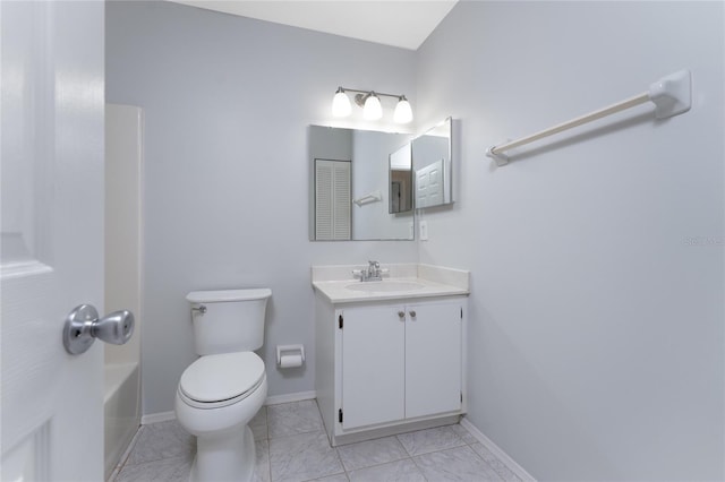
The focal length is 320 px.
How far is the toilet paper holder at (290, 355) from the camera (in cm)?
196.8
